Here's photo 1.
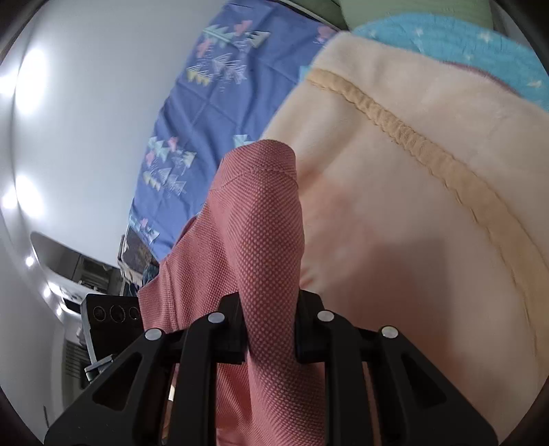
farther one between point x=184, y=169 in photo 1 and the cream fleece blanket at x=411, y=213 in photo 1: point x=184, y=169 in photo 1
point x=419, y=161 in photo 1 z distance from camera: 150 millimeters
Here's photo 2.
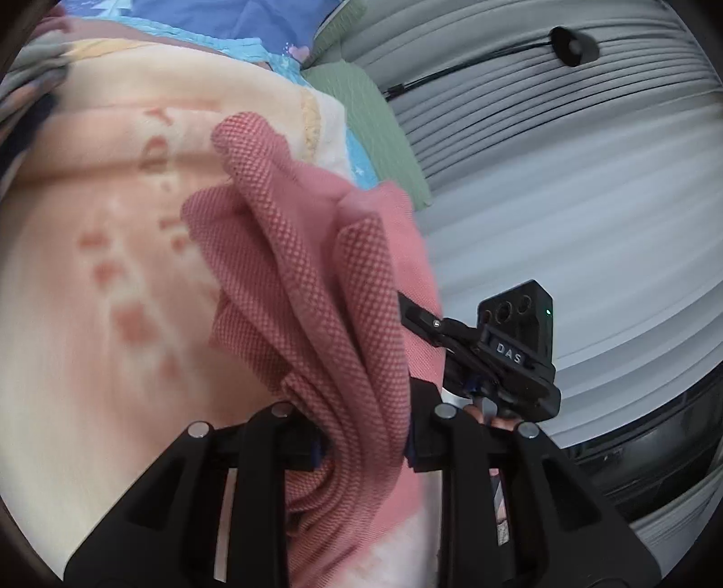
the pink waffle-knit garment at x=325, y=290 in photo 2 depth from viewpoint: 75 millimeters
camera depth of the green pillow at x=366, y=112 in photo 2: 678 millimeters
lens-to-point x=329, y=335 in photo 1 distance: 71 millimeters
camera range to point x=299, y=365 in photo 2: 81 millimeters
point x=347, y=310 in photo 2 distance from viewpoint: 77 millimeters
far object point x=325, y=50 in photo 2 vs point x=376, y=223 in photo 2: point x=325, y=50 in photo 2
